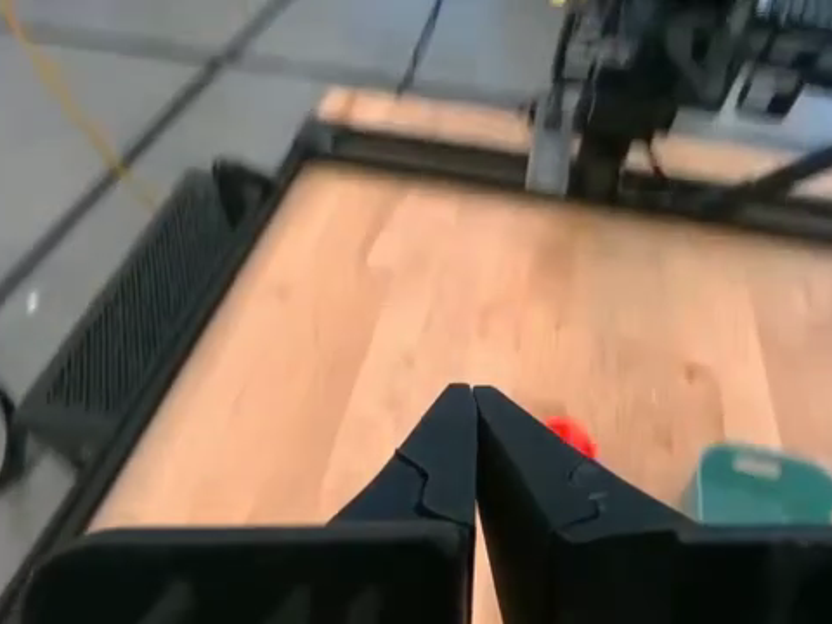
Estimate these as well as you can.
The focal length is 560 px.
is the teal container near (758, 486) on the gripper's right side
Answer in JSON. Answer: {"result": true}
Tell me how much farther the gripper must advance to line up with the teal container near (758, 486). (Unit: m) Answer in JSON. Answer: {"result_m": 0.275}
